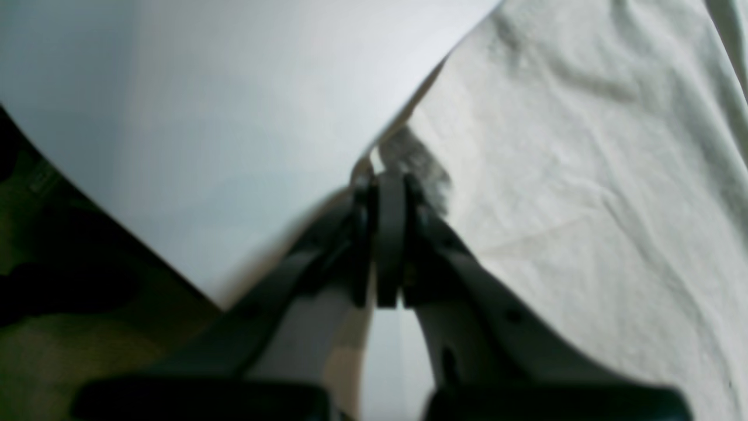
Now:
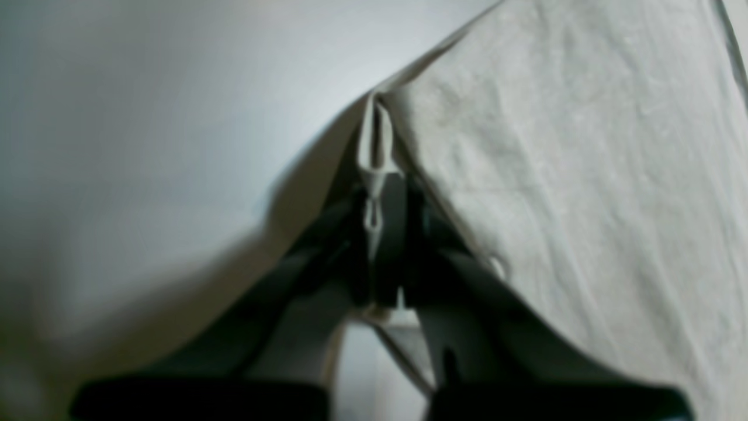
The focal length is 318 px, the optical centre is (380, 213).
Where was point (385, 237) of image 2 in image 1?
moved
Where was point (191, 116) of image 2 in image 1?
out of view
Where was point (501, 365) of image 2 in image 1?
on the gripper
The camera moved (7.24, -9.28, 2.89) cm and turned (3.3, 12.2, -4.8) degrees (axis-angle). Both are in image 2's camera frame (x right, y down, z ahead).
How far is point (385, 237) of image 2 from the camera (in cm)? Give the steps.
In image 1: it moved, so can't triangulate
Depth by eye ~ 9.7 cm
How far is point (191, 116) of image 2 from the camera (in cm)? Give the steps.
In image 1: out of view, so can't triangulate
Depth by eye ~ 11.9 cm
